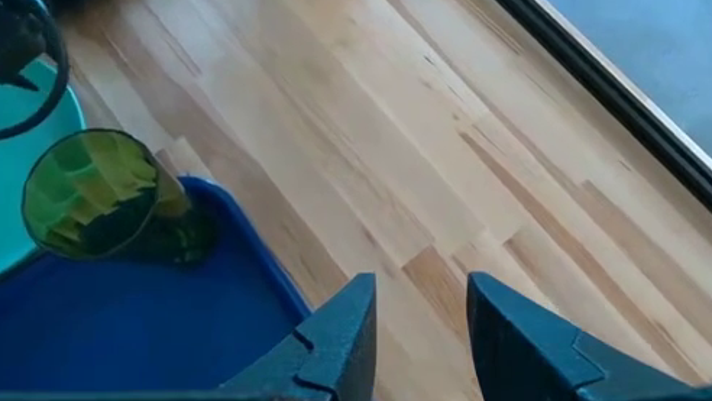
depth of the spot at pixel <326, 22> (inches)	21.0
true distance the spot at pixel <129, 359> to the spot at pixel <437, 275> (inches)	11.7
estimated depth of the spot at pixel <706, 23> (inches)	57.9
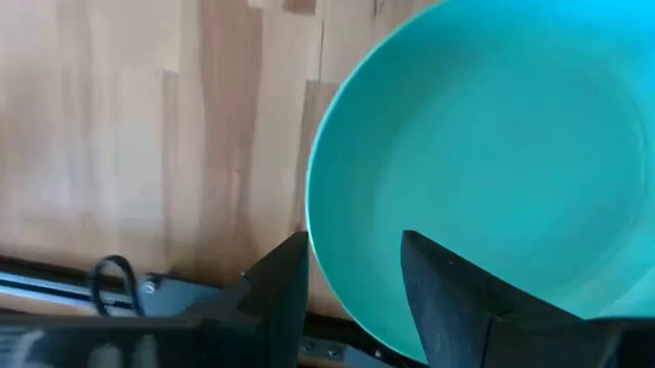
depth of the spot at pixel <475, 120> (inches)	9.1
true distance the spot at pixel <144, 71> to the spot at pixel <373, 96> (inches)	6.4
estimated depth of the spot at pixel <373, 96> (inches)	8.5
